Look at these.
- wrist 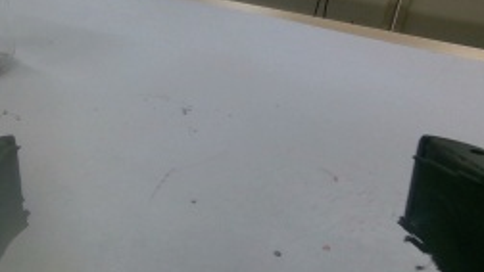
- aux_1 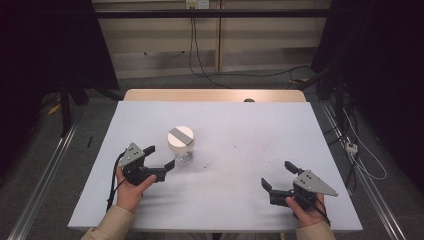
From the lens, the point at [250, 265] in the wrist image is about 6.9 in away.
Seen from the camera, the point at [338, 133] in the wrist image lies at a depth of 10.6 in.
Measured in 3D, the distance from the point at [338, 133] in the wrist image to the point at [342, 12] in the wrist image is 52.7 in.
